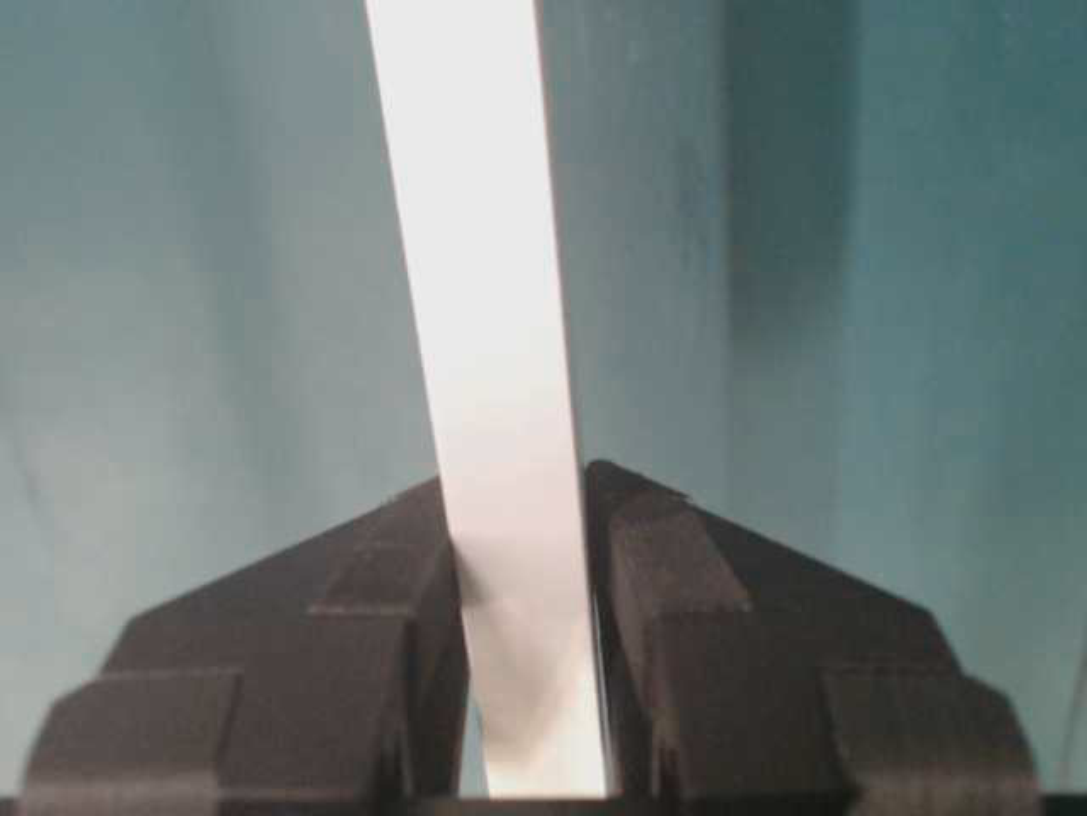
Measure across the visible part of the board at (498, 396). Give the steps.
True size ≈ 1.5 cm
Endpoints: (429, 403), (569, 389)
Apparent size = √((569 − 429)² + (403 − 389)²) = 141 px
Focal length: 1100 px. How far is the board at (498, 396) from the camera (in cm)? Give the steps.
Depth = focal length × true size ÷ apparent size = 1100 × 1.5 ÷ 141 = 11.7 cm
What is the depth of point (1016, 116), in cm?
28.4
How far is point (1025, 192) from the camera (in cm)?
29.2
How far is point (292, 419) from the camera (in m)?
0.332
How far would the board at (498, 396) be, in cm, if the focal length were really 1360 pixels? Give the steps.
Depth = focal length × true size ÷ apparent size = 1360 × 1.5 ÷ 141 = 14.5 cm
